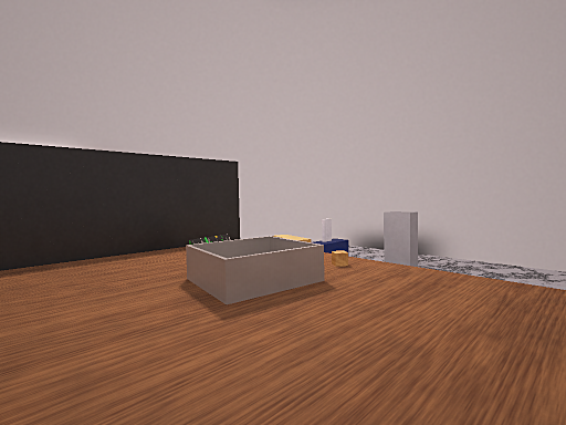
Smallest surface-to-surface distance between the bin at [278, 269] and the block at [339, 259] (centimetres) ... 11.0
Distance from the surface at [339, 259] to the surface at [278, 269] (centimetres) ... 24.7
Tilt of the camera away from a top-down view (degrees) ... 87
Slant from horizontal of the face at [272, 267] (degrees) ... 90
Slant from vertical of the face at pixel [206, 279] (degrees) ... 0
